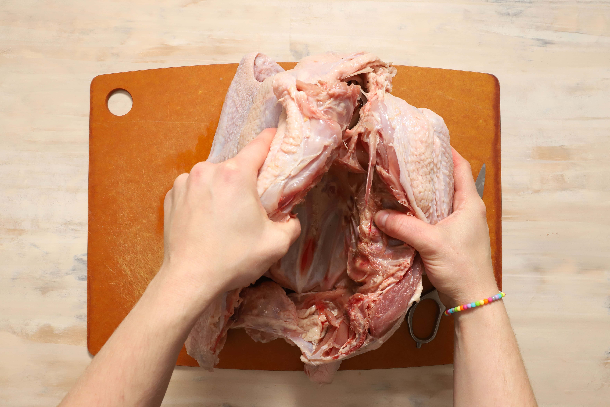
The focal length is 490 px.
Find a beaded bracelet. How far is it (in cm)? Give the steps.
Pixel: (475, 304)
Opposite edges: (444, 313), (506, 294)
Size in the image = sqrt((506 - 444)^2 + (313 - 294)^2) = 65 px
Real size ≈ 5.8 cm
Depth = focal length * real size / size in the image = 490 * 5.8 / 65 = 43.7 cm
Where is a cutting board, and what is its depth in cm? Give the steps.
Pixel: (187, 141)
Opposite edges: (89, 199), (498, 184)
Size in the image = sqrt((498 - 89)^2 + (199 - 184)^2) = 409 px
Real size ≈ 47.7 cm
Depth = focal length * real size / size in the image = 490 * 47.7 / 409 = 57.1 cm
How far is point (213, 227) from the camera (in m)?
0.365
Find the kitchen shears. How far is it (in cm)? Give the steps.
Pixel: (434, 291)
Opposite edges: (418, 348), (484, 163)
Size in the image = sqrt((484 - 418)^2 + (348 - 163)^2) = 196 px
Real size ≈ 21.9 cm
Depth = focal length * real size / size in the image = 490 * 21.9 / 196 = 54.8 cm
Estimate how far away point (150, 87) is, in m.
0.575
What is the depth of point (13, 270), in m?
0.587
